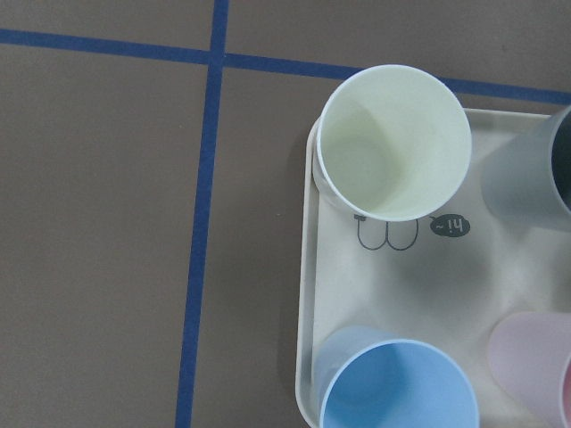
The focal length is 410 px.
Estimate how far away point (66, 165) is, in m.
0.269
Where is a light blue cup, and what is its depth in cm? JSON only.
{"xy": [379, 379], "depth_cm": 27.1}
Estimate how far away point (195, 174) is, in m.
0.276
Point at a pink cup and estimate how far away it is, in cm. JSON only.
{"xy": [530, 342], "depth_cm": 24.3}
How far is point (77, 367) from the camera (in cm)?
26.2
